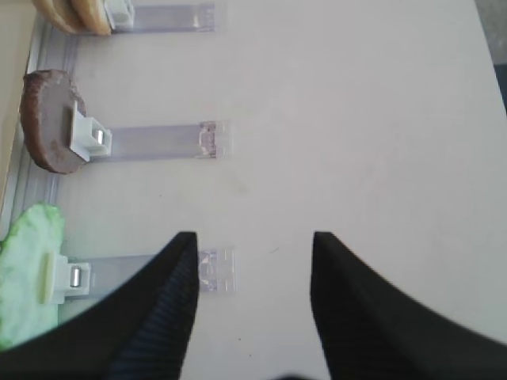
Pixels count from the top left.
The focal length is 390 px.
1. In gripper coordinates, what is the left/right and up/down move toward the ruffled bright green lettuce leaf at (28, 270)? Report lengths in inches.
6.1 inches left, 3.5 inches down
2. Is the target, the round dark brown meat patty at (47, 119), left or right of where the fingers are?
left
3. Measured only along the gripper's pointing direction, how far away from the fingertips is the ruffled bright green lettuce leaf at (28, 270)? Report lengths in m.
about 0.123 metres
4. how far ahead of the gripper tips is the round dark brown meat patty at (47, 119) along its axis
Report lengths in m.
about 0.193 metres
